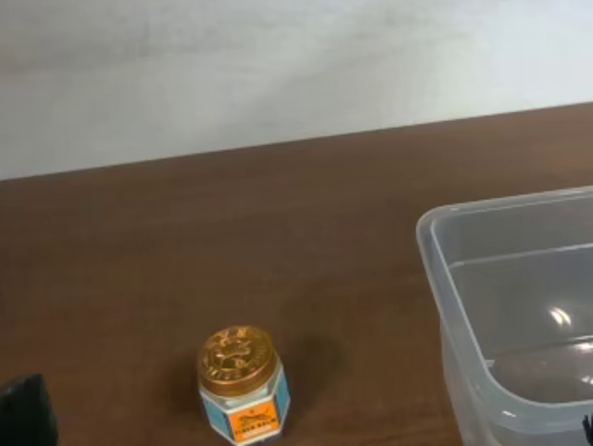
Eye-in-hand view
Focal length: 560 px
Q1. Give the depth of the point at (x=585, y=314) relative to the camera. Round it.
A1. Approximately 32 cm

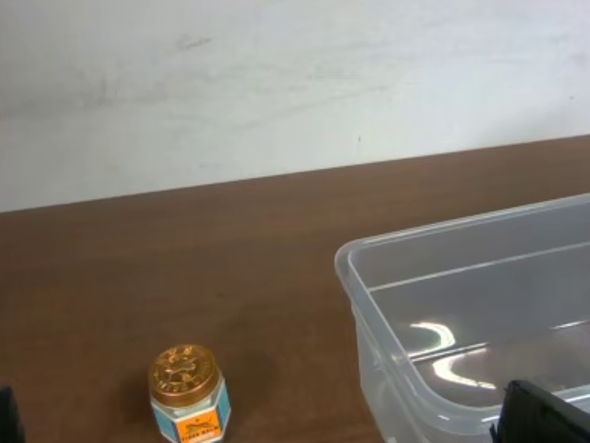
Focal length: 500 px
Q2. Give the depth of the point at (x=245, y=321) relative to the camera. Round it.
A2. Approximately 39 cm

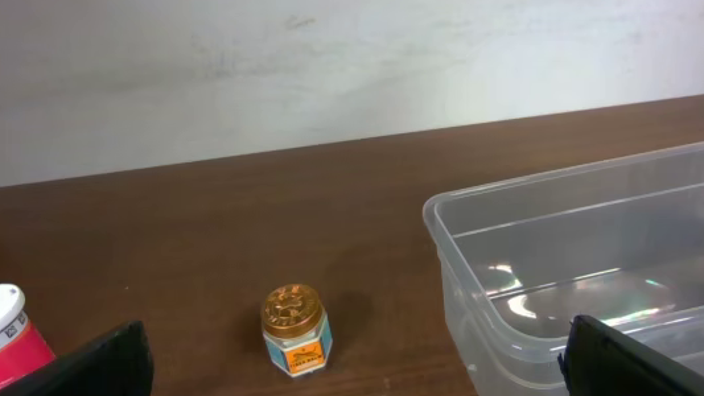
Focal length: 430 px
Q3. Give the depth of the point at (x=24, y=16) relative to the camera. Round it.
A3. Approximately 53 cm

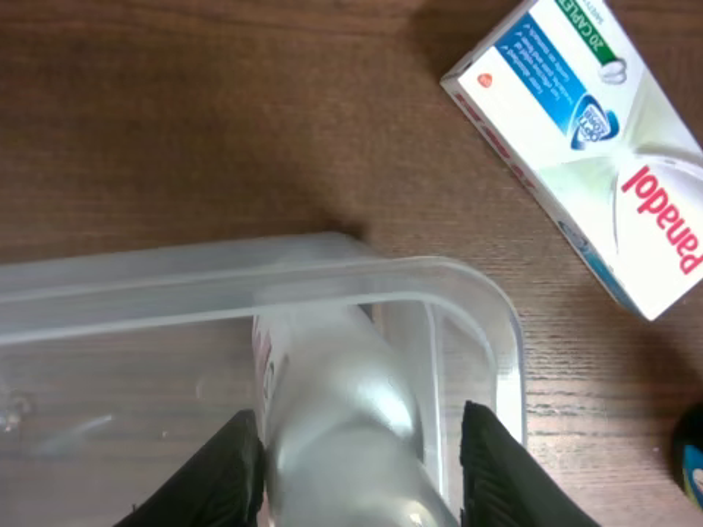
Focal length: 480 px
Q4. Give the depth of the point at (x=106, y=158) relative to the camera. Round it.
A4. Approximately 17 cm

